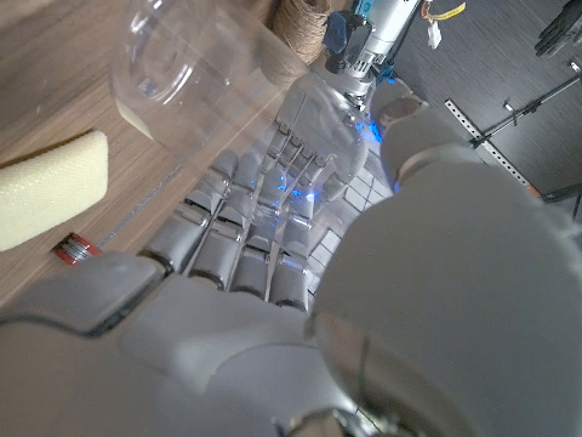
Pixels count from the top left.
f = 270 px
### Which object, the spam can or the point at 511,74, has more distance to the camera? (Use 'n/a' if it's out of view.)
n/a

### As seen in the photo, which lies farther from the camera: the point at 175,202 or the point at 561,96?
the point at 561,96

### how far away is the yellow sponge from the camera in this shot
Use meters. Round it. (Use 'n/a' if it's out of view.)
about 0.2m

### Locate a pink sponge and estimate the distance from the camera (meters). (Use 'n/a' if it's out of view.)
n/a

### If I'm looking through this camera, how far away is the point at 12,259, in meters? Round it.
about 0.2m

